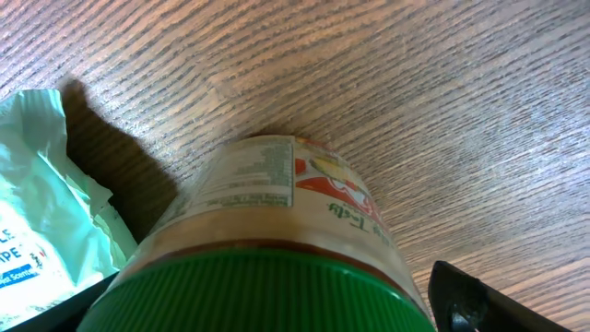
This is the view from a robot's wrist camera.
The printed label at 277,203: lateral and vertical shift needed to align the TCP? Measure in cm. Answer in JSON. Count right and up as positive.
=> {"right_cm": -0.3, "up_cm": 3.7}
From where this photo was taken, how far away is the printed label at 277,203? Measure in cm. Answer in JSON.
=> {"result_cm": 6.4}
